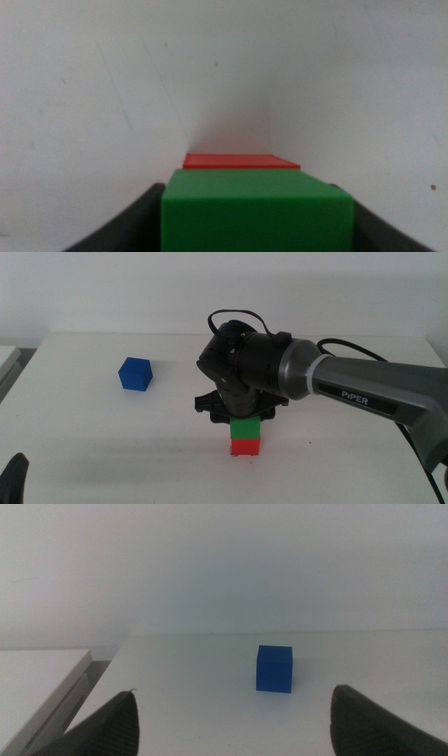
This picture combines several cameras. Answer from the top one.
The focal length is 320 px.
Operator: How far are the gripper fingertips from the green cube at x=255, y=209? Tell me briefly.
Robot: From the fingertips, the distance to the green cube at x=255, y=209 comes to 1.4 inches.
